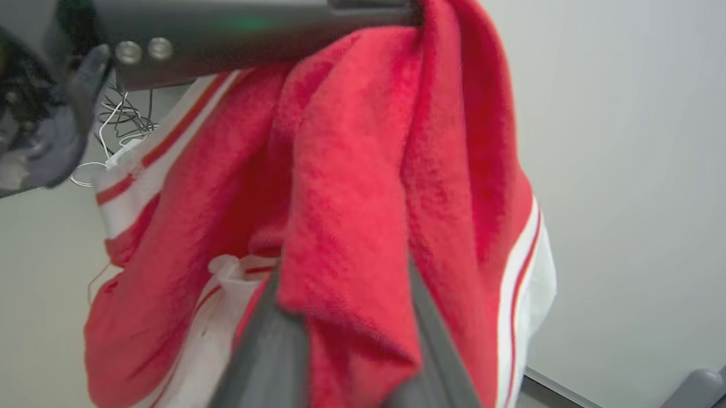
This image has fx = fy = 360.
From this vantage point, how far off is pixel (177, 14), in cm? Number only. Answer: 6.8
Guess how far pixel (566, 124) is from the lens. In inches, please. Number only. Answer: 20.2
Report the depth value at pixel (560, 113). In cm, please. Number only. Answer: 51.3
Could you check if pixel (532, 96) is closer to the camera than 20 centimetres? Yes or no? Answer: no
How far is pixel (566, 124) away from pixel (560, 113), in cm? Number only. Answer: 1.8
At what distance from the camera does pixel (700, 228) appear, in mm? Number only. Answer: 482
